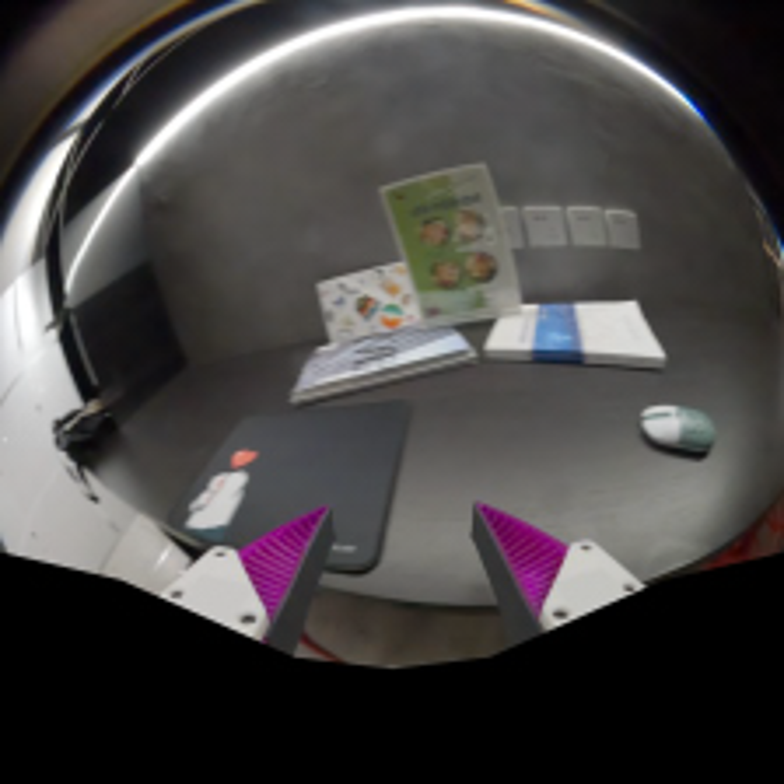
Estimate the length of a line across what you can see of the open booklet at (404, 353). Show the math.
Real span ≈ 30.8 cm
Edges: (297, 378), (465, 340)
Span in the image = sqrt((465 - 297)^2 + (378 - 340)^2) = 172 px
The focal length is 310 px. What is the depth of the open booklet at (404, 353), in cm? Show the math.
Distance from the camera = focal length * real span / span in the image = 310 * 30.8 / 172 = 55.5 cm
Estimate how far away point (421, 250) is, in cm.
54.8
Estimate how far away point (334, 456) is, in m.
0.34
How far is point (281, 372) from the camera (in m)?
0.63
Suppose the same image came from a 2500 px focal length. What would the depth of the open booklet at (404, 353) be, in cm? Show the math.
Distance from the camera = focal length * real span / span in the image = 2500 * 30.8 / 172 = 447.7 cm
